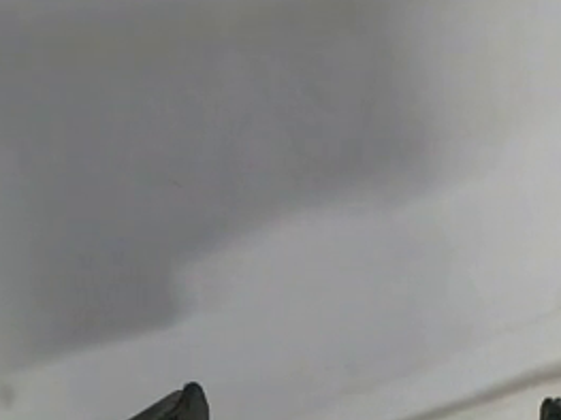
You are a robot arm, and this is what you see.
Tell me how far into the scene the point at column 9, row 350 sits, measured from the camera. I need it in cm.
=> around 16.0 cm
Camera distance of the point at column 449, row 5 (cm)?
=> around 17.0 cm
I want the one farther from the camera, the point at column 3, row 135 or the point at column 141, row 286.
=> the point at column 141, row 286
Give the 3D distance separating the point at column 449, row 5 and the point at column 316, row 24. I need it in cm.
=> around 3.0 cm
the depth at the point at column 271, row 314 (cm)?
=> around 18.2 cm
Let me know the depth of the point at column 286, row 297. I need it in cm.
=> around 18.3 cm
